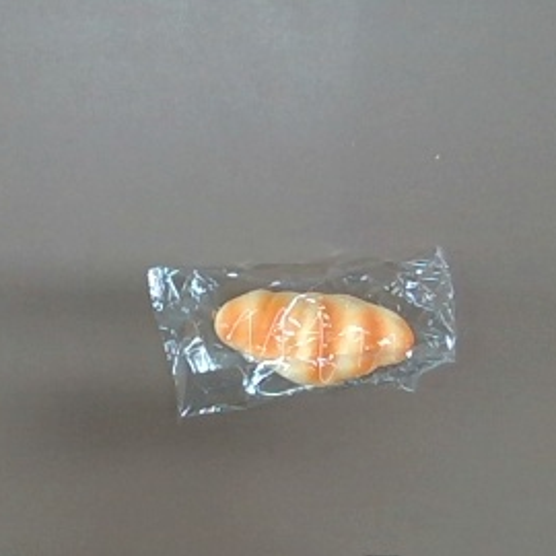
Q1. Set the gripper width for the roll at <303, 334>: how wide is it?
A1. approximately 2.4 in

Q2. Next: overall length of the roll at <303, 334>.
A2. approximately 5.2 in

